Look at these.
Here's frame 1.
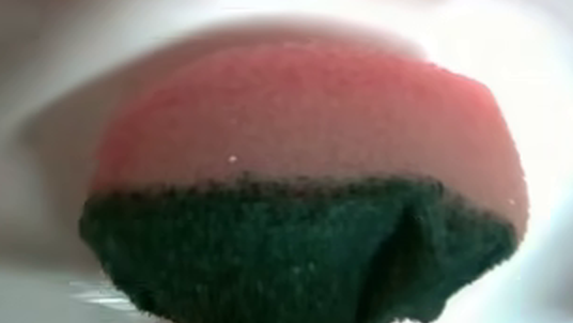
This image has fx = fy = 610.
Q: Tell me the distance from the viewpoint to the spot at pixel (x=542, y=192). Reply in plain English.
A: 11.2 centimeters or so.
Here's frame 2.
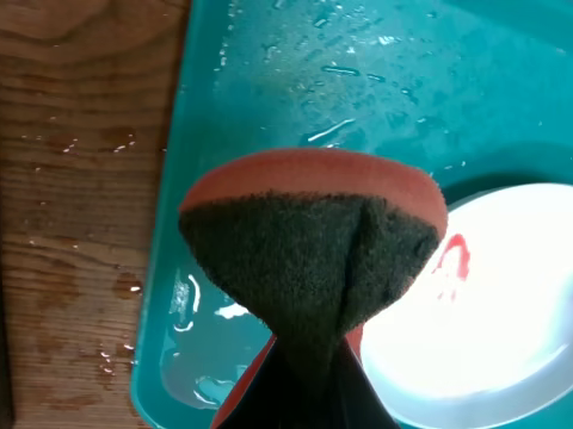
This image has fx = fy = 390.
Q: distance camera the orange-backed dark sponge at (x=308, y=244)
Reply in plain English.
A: Maybe 7.1 centimeters.
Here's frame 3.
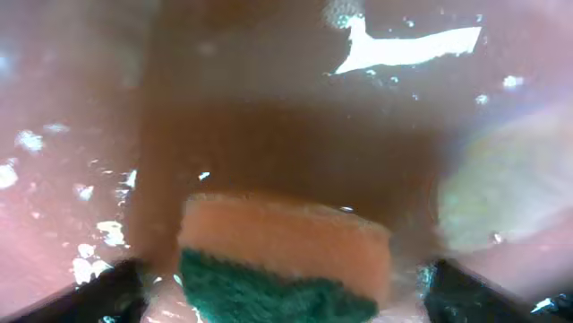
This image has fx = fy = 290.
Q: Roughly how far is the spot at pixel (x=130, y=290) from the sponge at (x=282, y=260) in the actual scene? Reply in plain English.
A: Best guess: 4.3 centimeters.
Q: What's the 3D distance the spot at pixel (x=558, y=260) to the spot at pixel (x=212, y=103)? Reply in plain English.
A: The distance is about 10.6 centimeters.
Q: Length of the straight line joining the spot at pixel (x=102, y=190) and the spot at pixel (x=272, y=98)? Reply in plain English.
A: Estimated: 5.0 centimeters.
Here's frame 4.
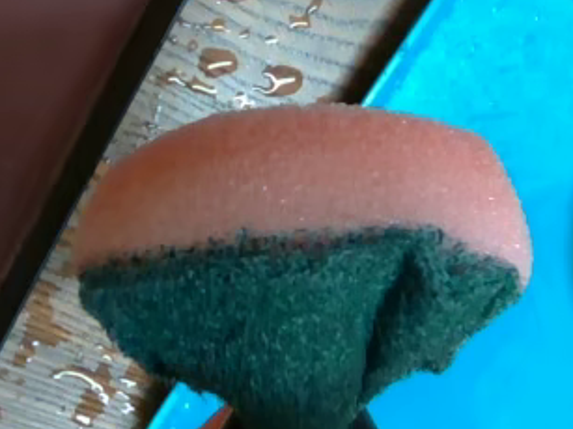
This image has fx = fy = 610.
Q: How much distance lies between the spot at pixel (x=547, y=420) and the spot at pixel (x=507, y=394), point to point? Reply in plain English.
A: Straight line: 3.6 centimeters.
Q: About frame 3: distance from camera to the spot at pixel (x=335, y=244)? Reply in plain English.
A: It's roughly 7.2 centimeters from the lens.
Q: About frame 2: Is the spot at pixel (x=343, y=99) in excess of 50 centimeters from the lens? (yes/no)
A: No
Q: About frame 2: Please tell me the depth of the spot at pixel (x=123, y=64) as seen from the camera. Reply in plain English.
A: Close to 18.3 centimeters.
